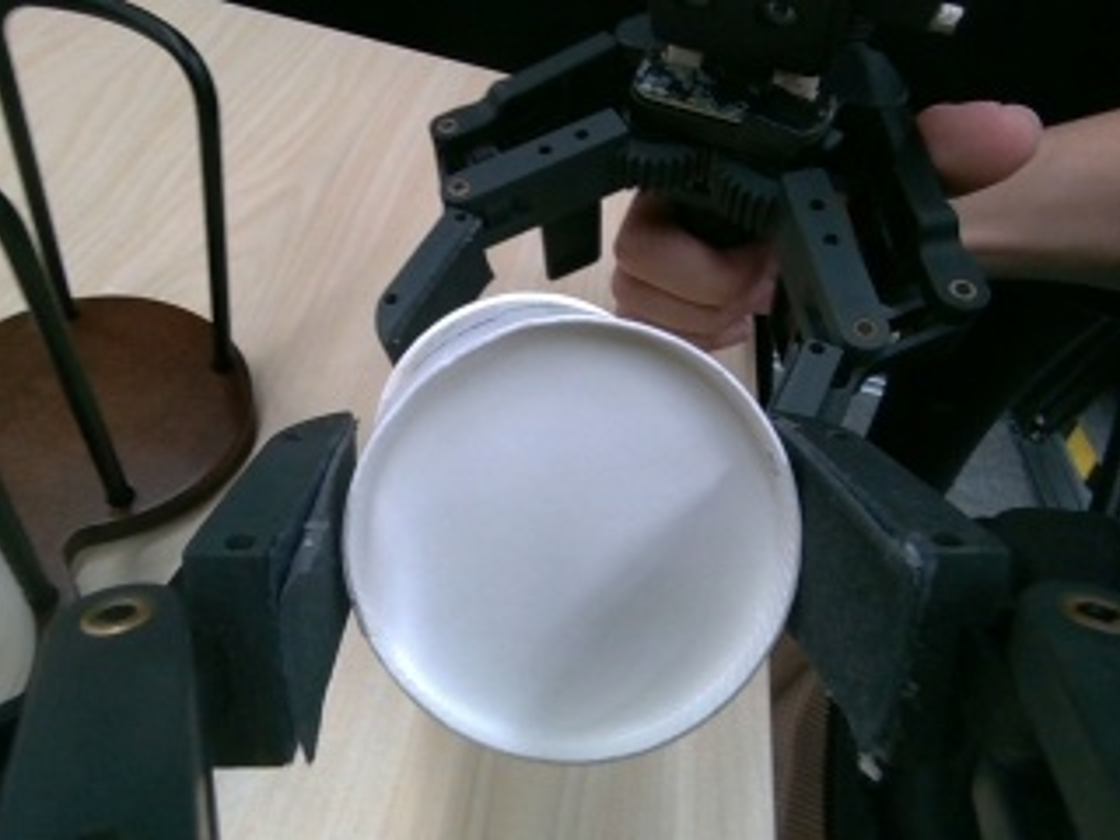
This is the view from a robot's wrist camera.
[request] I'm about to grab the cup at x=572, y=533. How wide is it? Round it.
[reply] The real-world width of the cup at x=572, y=533 is close to 2 inches.
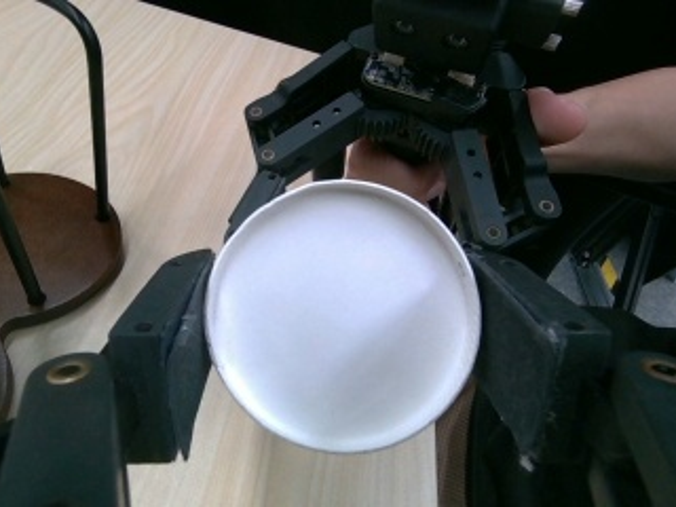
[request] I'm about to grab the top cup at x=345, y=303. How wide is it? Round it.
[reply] The real-world width of the top cup at x=345, y=303 is close to 2 inches.
